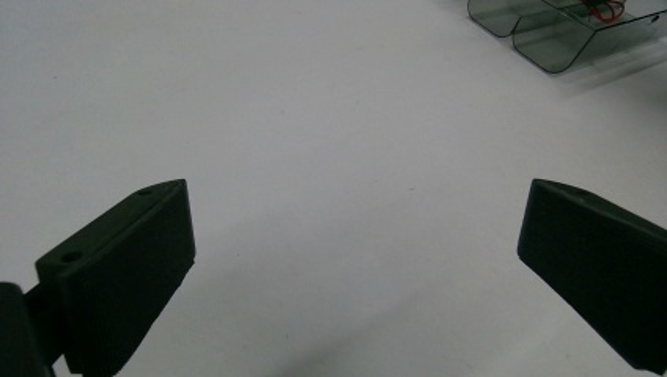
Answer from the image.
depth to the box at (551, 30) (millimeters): 281
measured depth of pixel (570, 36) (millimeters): 270
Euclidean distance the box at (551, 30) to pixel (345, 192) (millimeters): 236
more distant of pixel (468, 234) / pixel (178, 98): pixel (178, 98)
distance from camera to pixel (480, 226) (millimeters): 190
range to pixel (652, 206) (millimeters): 215
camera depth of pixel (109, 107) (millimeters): 212
